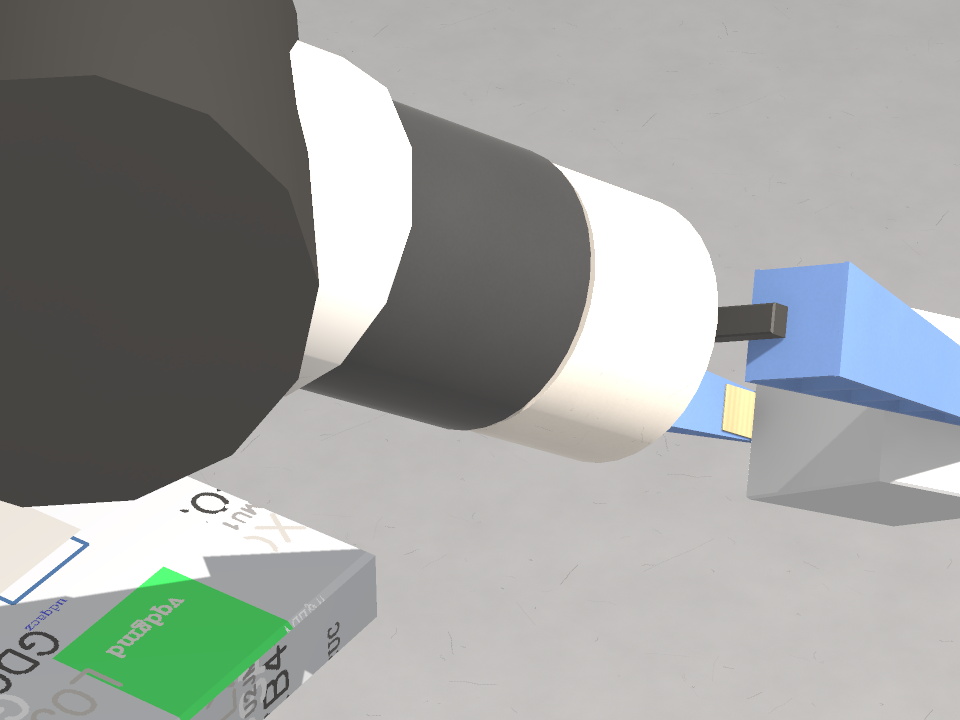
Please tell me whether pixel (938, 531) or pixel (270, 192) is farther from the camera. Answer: pixel (938, 531)
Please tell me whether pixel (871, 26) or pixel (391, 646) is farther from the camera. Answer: pixel (871, 26)
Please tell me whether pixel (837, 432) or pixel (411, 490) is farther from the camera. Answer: pixel (411, 490)
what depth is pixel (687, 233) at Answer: ~2.9 ft
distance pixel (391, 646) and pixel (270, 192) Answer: ~5.3 ft
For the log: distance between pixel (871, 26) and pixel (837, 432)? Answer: ~6.8 ft
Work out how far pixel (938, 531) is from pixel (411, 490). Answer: ~1.2 ft
